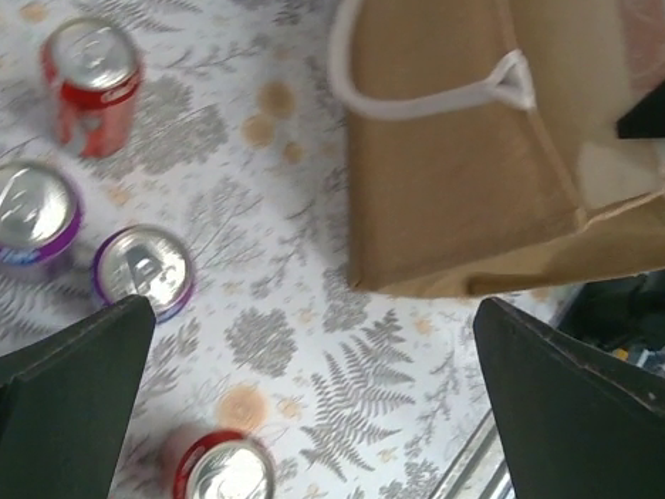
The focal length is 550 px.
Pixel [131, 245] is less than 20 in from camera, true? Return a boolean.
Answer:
True
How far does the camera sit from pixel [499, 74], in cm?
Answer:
31.5 cm
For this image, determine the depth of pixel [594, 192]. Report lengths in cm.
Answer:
40.4 cm
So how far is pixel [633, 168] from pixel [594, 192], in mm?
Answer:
30 mm
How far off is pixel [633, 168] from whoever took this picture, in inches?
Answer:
15.4 in
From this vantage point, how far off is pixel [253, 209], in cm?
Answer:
50.0 cm
